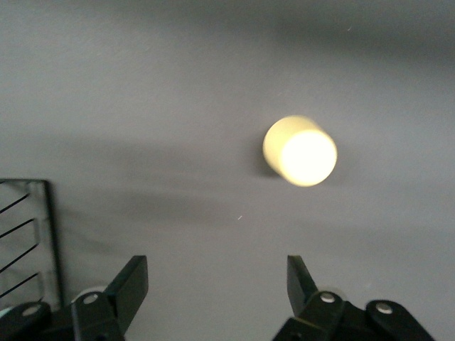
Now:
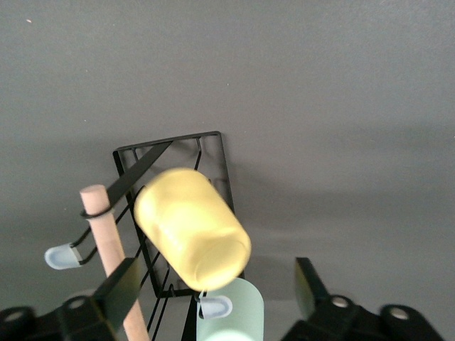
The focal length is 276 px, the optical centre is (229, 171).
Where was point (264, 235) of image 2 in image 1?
[84, 274]
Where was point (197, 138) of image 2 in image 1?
[26, 183]
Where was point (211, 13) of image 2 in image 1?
[44, 88]
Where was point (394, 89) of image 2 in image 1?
[189, 172]
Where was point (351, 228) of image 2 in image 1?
[159, 281]
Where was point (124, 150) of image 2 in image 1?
out of view
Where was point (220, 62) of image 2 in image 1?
[49, 126]
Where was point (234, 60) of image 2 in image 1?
[61, 126]
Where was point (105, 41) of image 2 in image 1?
out of view
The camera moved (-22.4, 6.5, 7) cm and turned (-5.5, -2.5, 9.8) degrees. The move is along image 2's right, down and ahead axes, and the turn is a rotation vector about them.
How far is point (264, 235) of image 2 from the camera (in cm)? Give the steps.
In image 1: (84, 274)
Lens distortion: small
With the camera's turn undone = (84, 274) rotated by (5.5, 2.5, -9.8) degrees = (120, 264)
Shift in x = 120 - 264 = -144 px
Pixels from centre = 120 - 229 = -109 px
Depth = (focal length * move right - pixels from centre * move ahead) / shift = (276 * (-22.4) - (-109) * 7) / (-144) = (-6182.4 - (-763)) / (-144) = -5419.4 / (-144) = 37.6 cm
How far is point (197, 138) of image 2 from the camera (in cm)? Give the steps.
In image 1: (26, 183)
Lens distortion: small
With the camera's turn undone = (26, 183) rotated by (5.5, 2.5, -9.8) degrees = (48, 189)
Shift in x = 48 - 197 = -149 px
Pixels from centre = 48 - 229 = -181 px
Depth = (focal length * move right - pixels from centre * move ahead) / shift = (276 * (-22.4) - (-181) * 7) / (-149) = (-6182.4 - (-1267)) / (-149) = -4915.4 / (-149) = 33.0 cm
